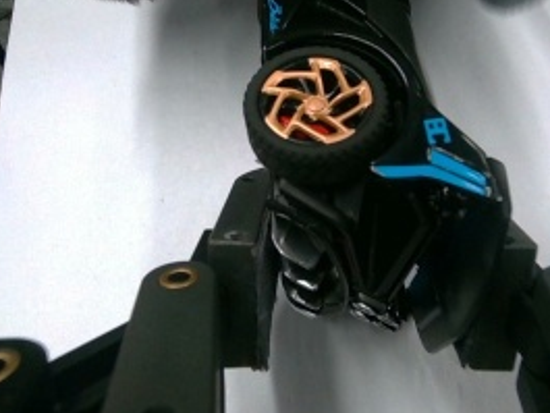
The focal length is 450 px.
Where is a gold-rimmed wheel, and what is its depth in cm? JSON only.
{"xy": [318, 96], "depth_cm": 6.1}
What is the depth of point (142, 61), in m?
0.158
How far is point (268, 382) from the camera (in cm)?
10.8
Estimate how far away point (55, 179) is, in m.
0.135
